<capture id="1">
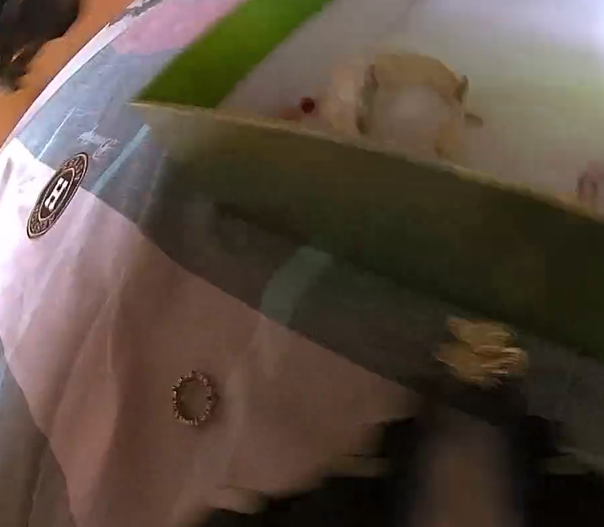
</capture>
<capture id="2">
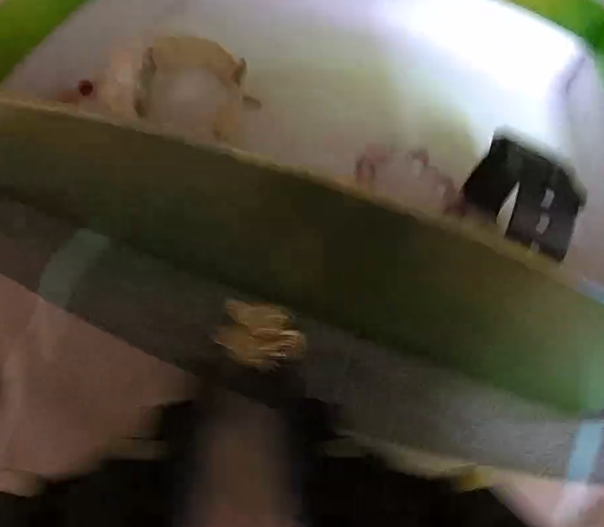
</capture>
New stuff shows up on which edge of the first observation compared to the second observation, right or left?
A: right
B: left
B: left
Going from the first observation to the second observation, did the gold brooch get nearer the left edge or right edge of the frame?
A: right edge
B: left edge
B: left edge
